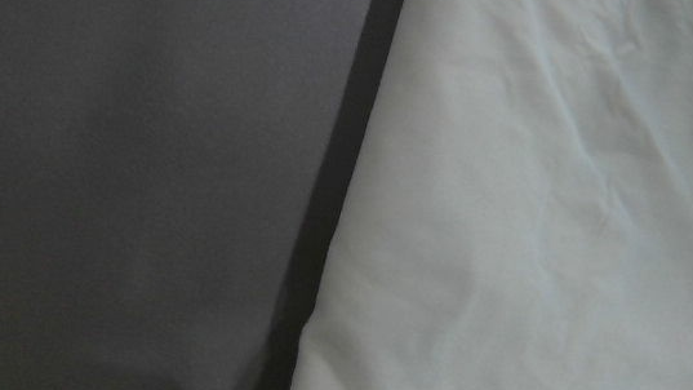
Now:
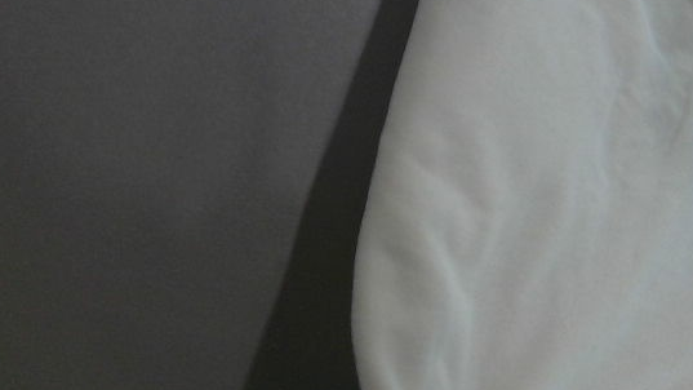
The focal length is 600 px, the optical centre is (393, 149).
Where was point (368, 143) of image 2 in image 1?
[327, 258]
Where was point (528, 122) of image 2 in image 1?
[467, 232]
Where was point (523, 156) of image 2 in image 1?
[463, 263]
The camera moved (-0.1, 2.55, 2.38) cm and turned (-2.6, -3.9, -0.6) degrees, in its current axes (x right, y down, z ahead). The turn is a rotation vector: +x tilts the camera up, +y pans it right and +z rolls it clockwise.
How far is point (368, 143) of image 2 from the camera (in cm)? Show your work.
In image 1: (327, 258)
Lens distortion: small
Corrected for the turn = (327, 258) rotated by (2.6, 3.9, 0.6) degrees = (367, 229)
Parallax in y = 229 - 143 = 86 px
Pixels from centre = 229 - 149 = 80 px
Depth = (focal length × move down - pixels from centre × move ahead) / parallax = (600 × 2.55 - 80 × 2.38) / 86 = (1530 - 190.4) / 86 = 1339.6 / 86 = 15.6 cm
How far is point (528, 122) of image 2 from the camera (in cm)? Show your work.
In image 1: (467, 232)
Lens distortion: small
Corrected for the turn = (467, 232) rotated by (2.6, 3.9, 0.6) degrees = (508, 206)
Parallax in y = 206 - 122 = 84 px
Pixels from centre = 206 - 149 = 57 px
Depth = (focal length × move down - pixels from centre × move ahead) / parallax = (600 × 2.55 - 57 × 2.38) / 84 = (1530 - 135.66) / 84 = 1394.34 / 84 = 16.6 cm
